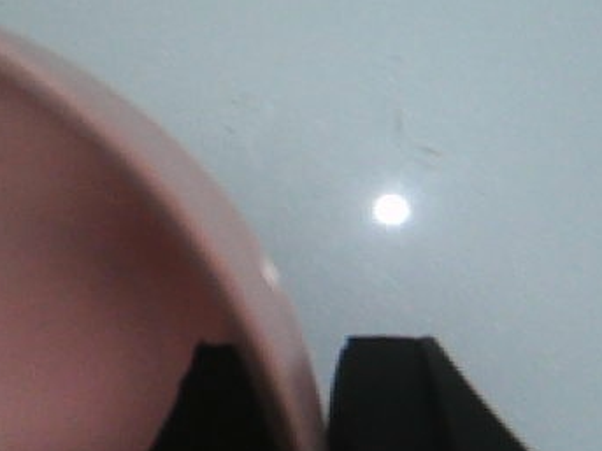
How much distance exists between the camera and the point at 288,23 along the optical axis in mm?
428

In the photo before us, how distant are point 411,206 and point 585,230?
7.3 centimetres

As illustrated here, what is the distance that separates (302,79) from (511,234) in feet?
0.401

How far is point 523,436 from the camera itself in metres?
0.326

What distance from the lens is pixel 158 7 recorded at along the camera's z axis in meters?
0.434

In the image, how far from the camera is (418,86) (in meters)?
0.407

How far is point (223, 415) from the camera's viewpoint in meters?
0.097

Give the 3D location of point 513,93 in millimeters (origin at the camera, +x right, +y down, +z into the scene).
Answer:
(100, -62, 404)

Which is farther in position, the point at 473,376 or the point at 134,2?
the point at 134,2

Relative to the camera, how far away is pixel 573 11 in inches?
16.88

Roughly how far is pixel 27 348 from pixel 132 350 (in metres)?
0.019

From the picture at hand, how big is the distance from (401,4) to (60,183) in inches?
12.48

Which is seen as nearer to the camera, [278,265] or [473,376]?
[473,376]

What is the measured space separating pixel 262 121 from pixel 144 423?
26.0 centimetres

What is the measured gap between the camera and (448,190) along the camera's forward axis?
37.9cm

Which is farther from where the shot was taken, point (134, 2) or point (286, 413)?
point (134, 2)

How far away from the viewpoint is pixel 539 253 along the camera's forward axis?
1.190 feet

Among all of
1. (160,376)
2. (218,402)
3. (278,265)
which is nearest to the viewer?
(218,402)

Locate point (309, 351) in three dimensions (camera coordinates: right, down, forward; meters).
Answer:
(0.003, 0.049, 0.343)

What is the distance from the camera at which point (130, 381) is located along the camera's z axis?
0.153 m

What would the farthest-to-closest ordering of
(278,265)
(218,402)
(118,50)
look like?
(118,50), (278,265), (218,402)

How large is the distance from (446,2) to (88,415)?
33.4 cm

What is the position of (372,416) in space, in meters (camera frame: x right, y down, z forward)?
(0.008, 0.021, 0.099)
